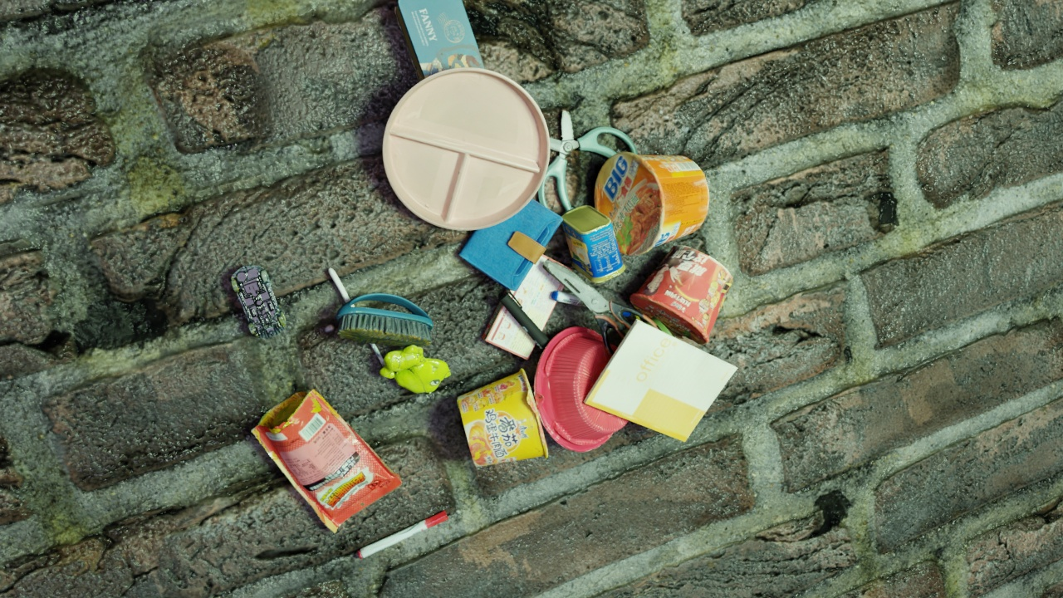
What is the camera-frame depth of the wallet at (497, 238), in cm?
112.1
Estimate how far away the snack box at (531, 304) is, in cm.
116.5
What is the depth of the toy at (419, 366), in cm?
112.2
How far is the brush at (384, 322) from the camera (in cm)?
109.1
